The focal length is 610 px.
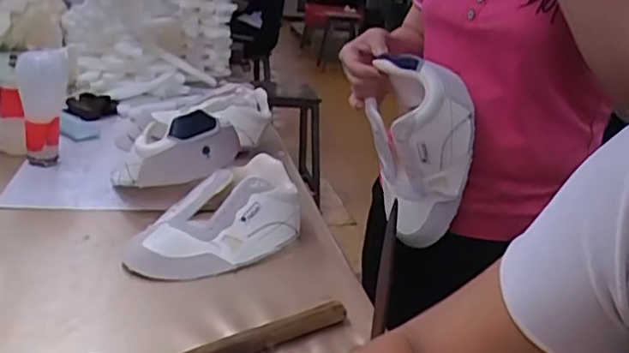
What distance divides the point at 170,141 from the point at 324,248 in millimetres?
241

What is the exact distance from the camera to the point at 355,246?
2296 millimetres

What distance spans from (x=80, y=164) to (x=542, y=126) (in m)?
0.688

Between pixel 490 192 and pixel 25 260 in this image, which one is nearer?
pixel 25 260

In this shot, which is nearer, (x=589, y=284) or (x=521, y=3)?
(x=589, y=284)

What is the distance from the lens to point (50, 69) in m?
0.920

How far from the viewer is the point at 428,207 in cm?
77.5

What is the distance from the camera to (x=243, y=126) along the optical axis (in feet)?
3.526

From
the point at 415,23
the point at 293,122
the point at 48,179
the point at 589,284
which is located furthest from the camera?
the point at 293,122

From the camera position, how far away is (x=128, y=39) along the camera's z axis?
1422 mm

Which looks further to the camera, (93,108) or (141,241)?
(93,108)

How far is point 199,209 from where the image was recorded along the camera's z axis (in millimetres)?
773

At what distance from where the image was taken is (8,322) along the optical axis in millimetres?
591

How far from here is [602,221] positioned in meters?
0.267

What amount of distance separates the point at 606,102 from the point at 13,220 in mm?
775

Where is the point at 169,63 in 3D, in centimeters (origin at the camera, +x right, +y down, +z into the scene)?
(-34.5, -26.8, 144.1)

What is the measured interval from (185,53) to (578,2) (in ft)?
3.923

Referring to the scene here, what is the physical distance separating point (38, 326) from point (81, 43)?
879 mm

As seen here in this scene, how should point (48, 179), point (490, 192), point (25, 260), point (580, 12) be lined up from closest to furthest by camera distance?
point (580, 12) < point (25, 260) < point (490, 192) < point (48, 179)

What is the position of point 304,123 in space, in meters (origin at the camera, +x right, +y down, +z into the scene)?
(-0.041, -0.218, 2.503)

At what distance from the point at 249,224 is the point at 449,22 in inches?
14.05

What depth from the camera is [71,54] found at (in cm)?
128.0

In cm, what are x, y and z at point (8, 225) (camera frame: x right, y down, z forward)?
(-38.5, 6.2, 76.4)
